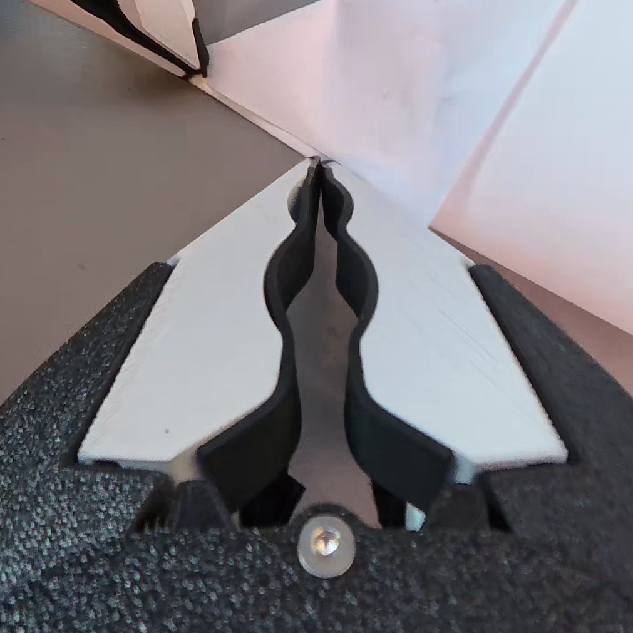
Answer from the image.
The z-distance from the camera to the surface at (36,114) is 6 in.
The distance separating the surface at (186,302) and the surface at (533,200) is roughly 4 in.
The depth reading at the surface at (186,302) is 4 in.
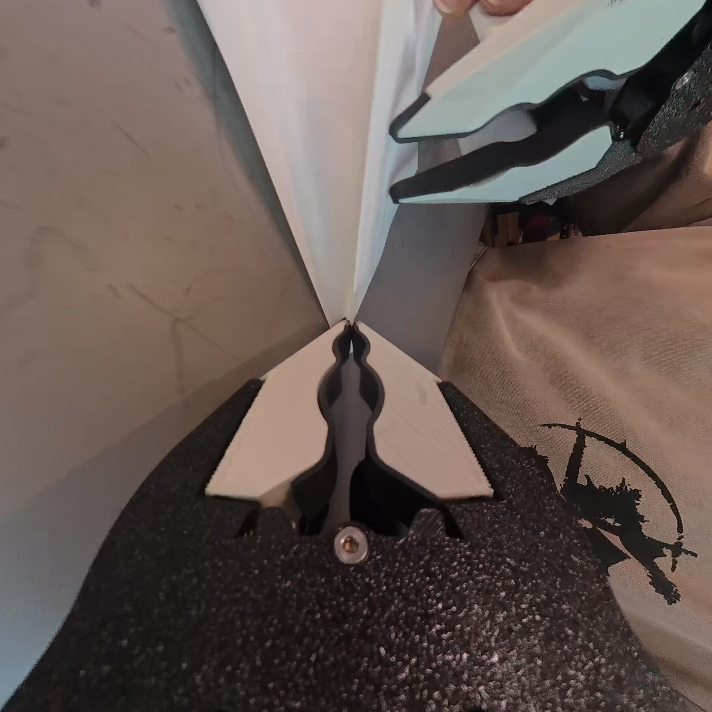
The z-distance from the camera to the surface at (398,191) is 5 in.
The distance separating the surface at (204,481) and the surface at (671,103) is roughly 9 in.
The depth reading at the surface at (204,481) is 3 in.
